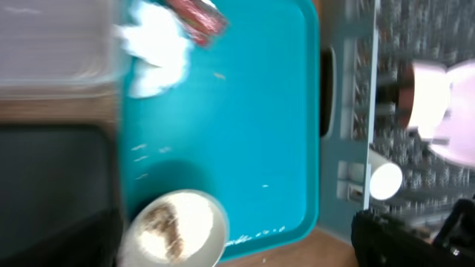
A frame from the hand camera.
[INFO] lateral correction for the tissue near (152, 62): Left
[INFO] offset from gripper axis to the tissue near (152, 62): Left 10.2 centimetres and up 2.3 centimetres
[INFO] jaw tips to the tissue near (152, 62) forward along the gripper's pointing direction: 22.5 centimetres
